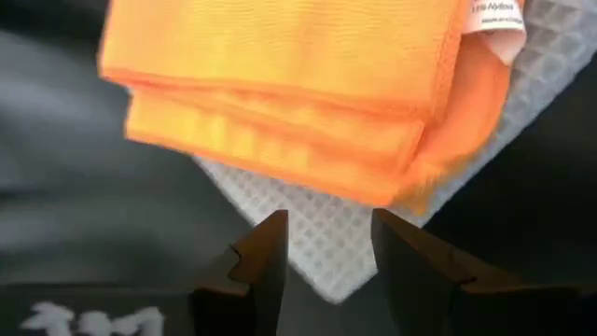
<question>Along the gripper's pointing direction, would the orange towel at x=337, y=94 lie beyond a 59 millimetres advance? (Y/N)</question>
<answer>N.</answer>
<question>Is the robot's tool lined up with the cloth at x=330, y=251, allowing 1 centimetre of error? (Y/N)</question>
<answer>N.</answer>
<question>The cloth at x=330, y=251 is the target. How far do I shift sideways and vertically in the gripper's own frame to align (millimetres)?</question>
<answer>5 millimetres to the right / 33 millimetres down.</answer>
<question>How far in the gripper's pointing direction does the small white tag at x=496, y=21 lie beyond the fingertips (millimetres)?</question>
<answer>Approx. 8 millimetres.</answer>
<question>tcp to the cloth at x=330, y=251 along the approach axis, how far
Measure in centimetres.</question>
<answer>Approx. 2.8 centimetres.</answer>
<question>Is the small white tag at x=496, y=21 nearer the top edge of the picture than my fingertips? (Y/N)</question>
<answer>Y.</answer>
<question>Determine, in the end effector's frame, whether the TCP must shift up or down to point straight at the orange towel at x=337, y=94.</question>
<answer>Up.</answer>
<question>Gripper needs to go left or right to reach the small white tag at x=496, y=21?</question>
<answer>Right.</answer>
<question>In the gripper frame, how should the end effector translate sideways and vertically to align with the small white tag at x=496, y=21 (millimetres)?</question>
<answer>51 millimetres to the right / 66 millimetres up.</answer>
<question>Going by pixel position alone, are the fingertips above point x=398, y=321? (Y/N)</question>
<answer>Y.</answer>
